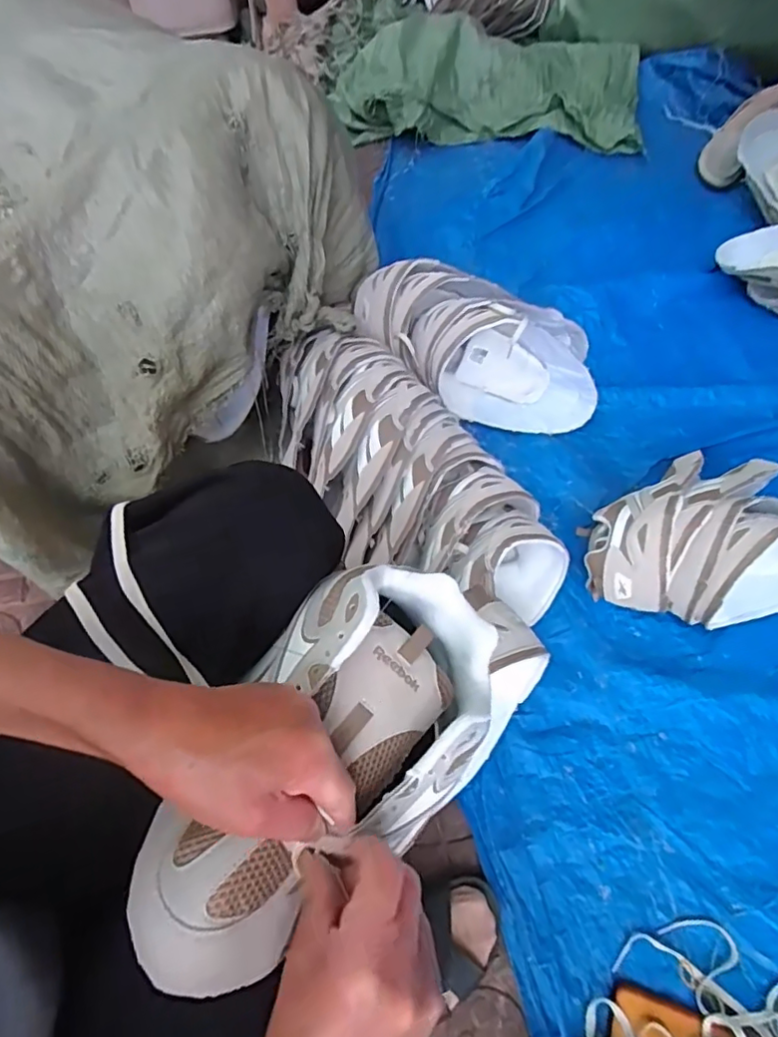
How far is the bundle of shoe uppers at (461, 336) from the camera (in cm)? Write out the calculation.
Opposite edges: (354, 299), (596, 405)
True size ≈ 37.8 cm
Size in the image = sqrt((596 - 354)^2 + (405 - 299)^2) = 264 px
Focal length ≈ 580 px
Distance from the camera = focal length * true size / size in the image = 580 * 37.8 / 264 = 83.0 cm
